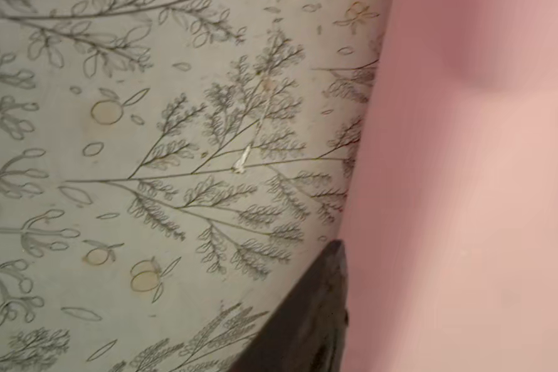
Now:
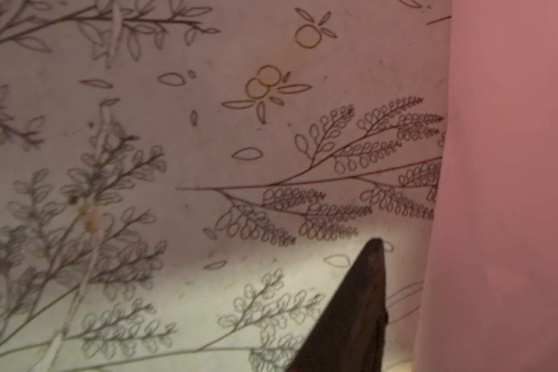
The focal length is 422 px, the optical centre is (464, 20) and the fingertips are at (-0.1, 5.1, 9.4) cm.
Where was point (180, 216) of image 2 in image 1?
[310, 84]
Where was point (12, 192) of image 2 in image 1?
[229, 67]
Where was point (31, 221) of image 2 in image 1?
[237, 83]
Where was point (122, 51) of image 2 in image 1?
out of view
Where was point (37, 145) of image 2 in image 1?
[242, 42]
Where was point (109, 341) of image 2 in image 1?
[273, 150]
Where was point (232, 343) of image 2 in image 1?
[333, 155]
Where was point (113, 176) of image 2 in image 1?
[278, 60]
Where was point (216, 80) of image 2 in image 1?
[331, 9]
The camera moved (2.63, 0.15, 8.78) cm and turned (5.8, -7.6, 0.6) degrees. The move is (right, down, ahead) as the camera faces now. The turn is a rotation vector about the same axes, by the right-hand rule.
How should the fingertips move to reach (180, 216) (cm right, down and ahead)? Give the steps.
Same point in image 1: (310, 84)
Lens distortion: small
With the camera's turn undone = (310, 84) rotated by (-5.8, 7.6, -0.6) degrees = (369, 127)
Disparity in x = 369 - 180 = 189 px
Pixels from centre = 369 - 464 = -95 px
Depth = (focal length * move right - pixels from centre * move ahead) / disparity = (422 * 2.63 - (-95) * 8.78) / 189 = (1109.86 - (-834.1)) / 189 = 1943.96 / 189 = 10.3 cm
Right of the camera ≈ -6.9 cm
Down from the camera ≈ 4.5 cm
Offset = (right, down, depth) - fingertips = (-6.9, 4.5, 10.3) - (-0.1, 5.1, 9.4) = (-6.8, -0.6, 0.9) cm
Would the fingertips close on that exact spot? no
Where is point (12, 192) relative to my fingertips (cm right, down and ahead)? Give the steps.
Same point in image 1: (229, 67)
Lens distortion: small
With the camera's turn undone = (229, 67) rotated by (-5.8, 7.6, -0.6) degrees = (295, 109)
Disparity in x = 295 - 12 = 283 px
Pixels from centre = 295 - 464 = -169 px
Depth = (focal length * move right - pixels from centre * move ahead) / disparity = (422 * 2.63 - (-169) * 8.78) / 283 = (1109.86 - (-1483.82)) / 283 = 2593.68 / 283 = 9.2 cm
Right of the camera ≈ -9.9 cm
Down from the camera ≈ 3.5 cm
Offset = (right, down, depth) - fingertips = (-9.9, 3.5, 9.2) - (-0.1, 5.1, 9.4) = (-9.8, -1.6, -0.2) cm
Would the fingertips close on that exact spot? no
